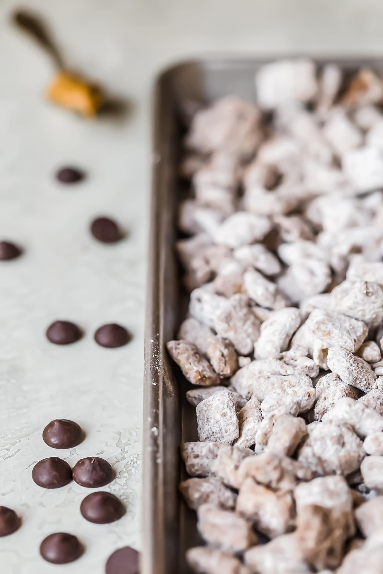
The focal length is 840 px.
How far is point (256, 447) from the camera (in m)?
0.226
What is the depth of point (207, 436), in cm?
23.5
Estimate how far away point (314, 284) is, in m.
0.267
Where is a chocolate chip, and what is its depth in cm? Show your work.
Position in the image: (101, 508)
Endpoints: (80, 507), (124, 509)
Size in the image = sqrt((124 - 80)**2 + (509 - 507)**2) = 44 px
Physical size ~ 1.2 cm
Distance from the camera = focal length * physical size / size in the image = 840 * 1.2 / 44 = 22.9 cm
